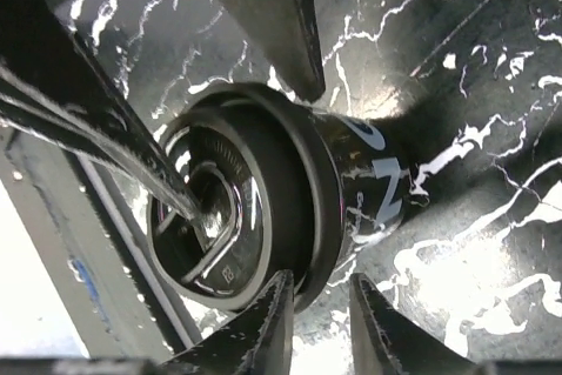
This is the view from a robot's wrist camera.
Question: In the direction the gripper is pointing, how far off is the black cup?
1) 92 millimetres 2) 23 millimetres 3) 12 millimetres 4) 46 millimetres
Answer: 2

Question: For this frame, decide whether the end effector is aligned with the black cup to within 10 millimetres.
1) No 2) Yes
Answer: 1

